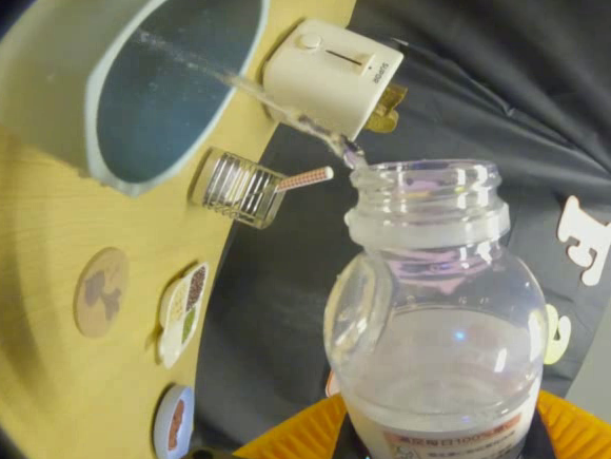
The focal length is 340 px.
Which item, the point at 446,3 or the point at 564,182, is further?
the point at 564,182

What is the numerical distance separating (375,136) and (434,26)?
0.41 metres

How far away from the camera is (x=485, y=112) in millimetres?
951

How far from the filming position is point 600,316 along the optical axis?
3.216 feet

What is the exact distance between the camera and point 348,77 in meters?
0.39

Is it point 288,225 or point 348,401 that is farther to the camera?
point 288,225

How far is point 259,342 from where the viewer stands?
81.7 cm

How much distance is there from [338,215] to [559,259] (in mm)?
806

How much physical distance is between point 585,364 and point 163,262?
1.64 meters

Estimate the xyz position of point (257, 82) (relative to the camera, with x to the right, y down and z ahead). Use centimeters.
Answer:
(-8.2, -21.5, 42.2)

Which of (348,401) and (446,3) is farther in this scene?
(446,3)

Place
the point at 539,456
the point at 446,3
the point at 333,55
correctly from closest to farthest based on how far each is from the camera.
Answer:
the point at 539,456, the point at 333,55, the point at 446,3

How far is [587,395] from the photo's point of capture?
3.217 feet

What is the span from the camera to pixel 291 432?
0.10m

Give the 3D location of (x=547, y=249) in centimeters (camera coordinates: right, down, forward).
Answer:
(80.1, 7.2, 95.0)

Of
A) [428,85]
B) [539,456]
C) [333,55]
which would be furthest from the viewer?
[428,85]

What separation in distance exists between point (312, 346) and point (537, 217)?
0.85 meters

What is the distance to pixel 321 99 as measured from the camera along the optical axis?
16.35 inches

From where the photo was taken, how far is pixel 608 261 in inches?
39.18

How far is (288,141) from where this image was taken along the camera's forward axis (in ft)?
2.90

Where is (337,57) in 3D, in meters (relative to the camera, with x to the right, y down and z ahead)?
(0.018, -0.246, 0.391)

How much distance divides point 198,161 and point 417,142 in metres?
0.72

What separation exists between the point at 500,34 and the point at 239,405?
1.30 meters
